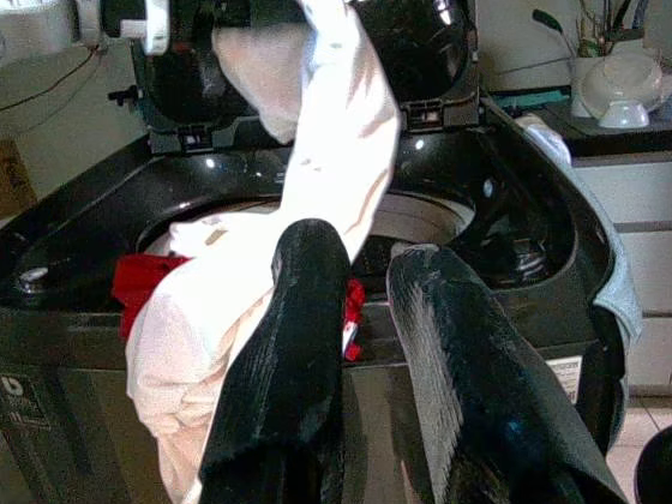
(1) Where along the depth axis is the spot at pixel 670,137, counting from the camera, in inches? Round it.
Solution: 43 in
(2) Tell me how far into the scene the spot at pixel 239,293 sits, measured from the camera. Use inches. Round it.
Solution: 12 in
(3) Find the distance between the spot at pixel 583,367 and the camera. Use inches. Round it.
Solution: 15 in
